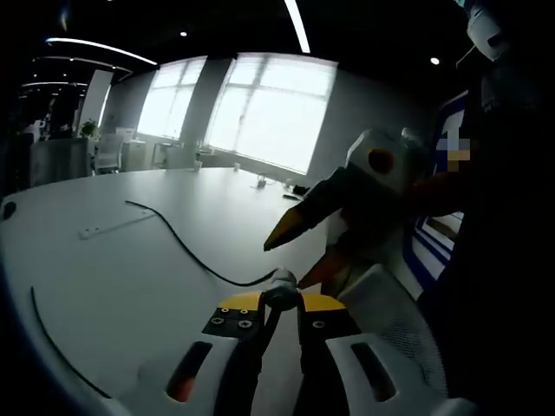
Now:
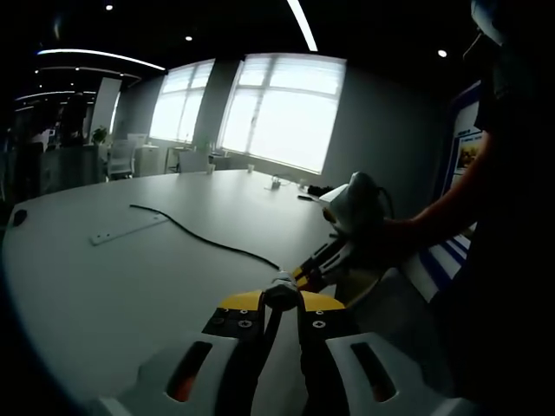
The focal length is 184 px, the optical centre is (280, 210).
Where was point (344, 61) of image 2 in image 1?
[336, 63]
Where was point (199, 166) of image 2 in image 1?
[187, 163]
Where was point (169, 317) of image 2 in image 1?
[159, 311]
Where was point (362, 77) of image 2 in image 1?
[353, 80]
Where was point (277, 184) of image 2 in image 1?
[263, 183]
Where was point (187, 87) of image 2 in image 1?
[178, 83]
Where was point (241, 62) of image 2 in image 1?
[233, 61]
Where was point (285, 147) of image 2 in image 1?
[272, 147]
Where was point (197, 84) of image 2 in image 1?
[187, 80]
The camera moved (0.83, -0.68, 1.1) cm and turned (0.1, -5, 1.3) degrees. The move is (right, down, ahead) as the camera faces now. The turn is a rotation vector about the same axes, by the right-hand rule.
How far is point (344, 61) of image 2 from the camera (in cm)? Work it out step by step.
Same point in image 1: (336, 63)
Lens distortion: too large to triangulate
Estimated depth ≈ 201.7 cm
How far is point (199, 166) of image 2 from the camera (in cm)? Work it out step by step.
Same point in image 1: (187, 163)
Lens distortion: too large to triangulate
Estimated depth ≈ 151.9 cm
